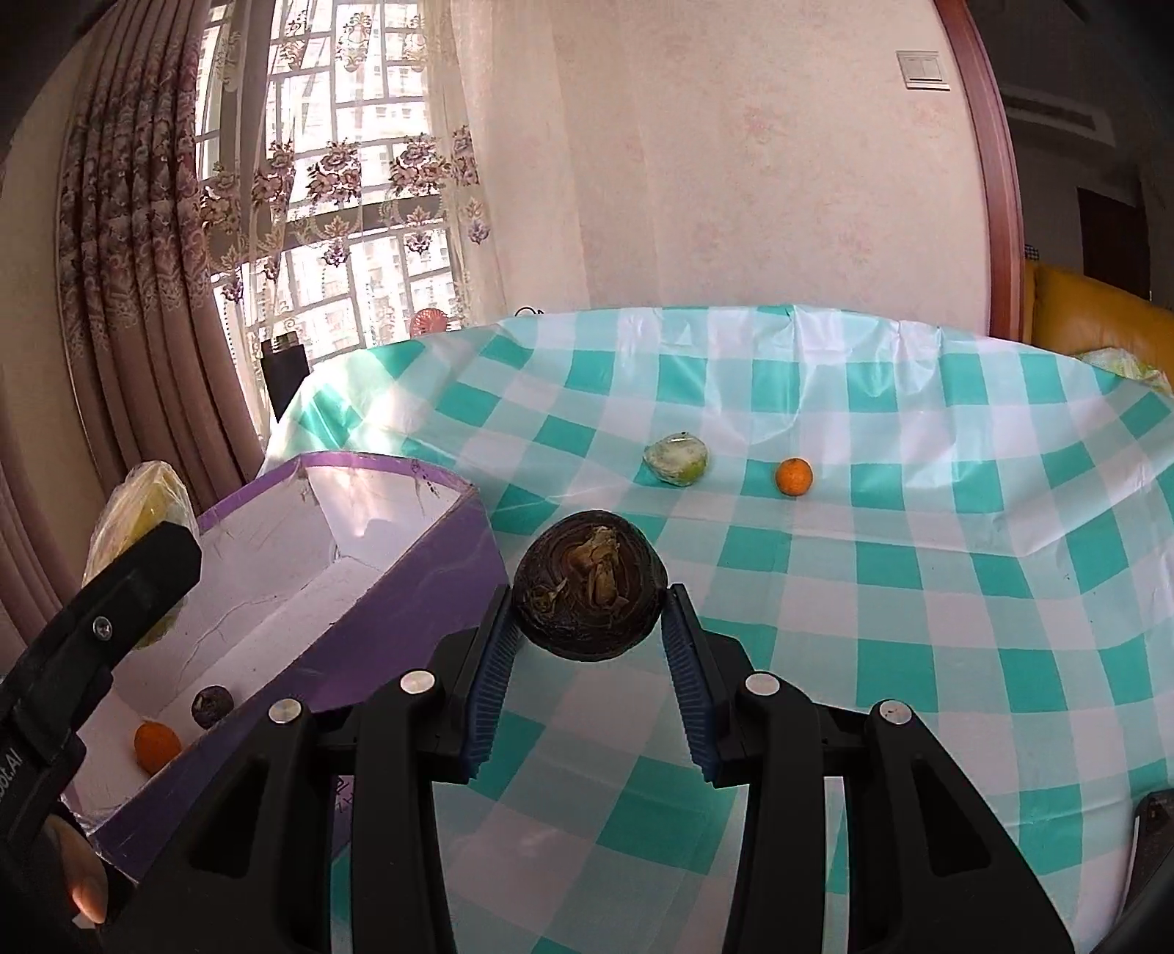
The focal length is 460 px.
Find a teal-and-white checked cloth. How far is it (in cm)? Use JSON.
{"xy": [976, 555], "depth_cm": 28.2}
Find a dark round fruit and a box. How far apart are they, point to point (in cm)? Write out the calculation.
Dark round fruit: at (588, 584), depth ≈ 10.9 cm
Box: at (340, 564), depth ≈ 40.1 cm
Offset in the image plane ≈ 25.6 cm
Depth offset = 40.1 - 10.9 = 29.2 cm
Straight-line distance = √(offset in the image plane² + depth offset²) = √(25.6² + 29.2²) = 38.8 cm
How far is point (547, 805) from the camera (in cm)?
19.0
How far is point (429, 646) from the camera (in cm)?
21.3
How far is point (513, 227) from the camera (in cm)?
101.2
